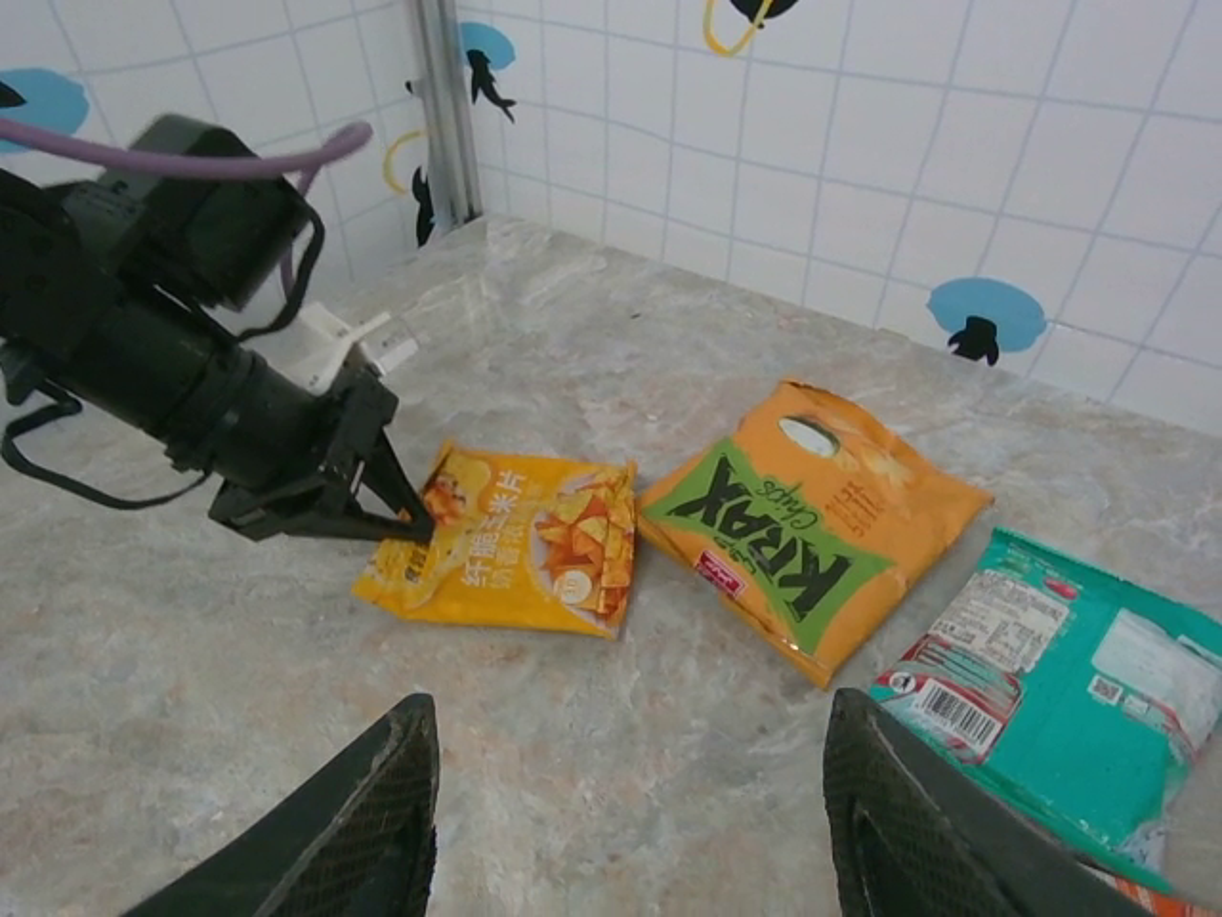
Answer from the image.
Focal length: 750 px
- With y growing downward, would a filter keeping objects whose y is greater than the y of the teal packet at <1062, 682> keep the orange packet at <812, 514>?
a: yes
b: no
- b
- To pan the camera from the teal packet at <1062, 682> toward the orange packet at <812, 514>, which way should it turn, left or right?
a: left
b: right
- a
